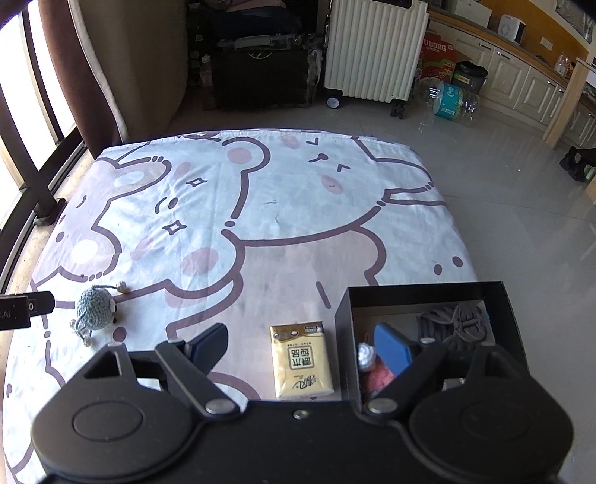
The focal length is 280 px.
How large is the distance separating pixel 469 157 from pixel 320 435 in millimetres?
1132

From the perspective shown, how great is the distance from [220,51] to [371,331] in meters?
1.042

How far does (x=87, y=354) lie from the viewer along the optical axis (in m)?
0.254

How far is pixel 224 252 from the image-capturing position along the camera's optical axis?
1.151 ft

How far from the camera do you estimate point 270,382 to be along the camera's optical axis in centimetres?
26.4

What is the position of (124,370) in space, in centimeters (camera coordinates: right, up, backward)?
(-5.3, -3.3, -6.5)

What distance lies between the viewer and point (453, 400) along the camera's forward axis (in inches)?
2.08

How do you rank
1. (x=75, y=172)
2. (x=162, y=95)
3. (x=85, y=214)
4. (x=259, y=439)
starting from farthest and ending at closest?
(x=162, y=95), (x=75, y=172), (x=85, y=214), (x=259, y=439)

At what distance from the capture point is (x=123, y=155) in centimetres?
47.1

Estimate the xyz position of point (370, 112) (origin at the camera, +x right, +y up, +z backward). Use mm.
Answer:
(274, 595, -998)

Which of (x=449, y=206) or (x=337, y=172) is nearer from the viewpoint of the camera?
(x=337, y=172)

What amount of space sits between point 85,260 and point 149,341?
0.631 ft

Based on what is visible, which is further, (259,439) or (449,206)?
(449,206)

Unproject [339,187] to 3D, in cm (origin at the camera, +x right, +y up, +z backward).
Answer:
(5.9, 11.7, -44.0)

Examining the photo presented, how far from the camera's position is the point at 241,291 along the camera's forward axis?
1.052 feet

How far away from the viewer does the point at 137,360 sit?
7.6 cm

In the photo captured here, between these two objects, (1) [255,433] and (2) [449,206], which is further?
(2) [449,206]

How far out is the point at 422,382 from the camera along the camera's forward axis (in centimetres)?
6.5

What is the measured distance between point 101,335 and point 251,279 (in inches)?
8.40

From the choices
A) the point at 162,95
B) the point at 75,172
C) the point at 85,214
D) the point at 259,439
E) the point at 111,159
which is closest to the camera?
the point at 259,439

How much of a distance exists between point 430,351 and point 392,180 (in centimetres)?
43.1

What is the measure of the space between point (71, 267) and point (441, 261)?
0.567 m

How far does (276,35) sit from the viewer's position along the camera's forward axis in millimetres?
758
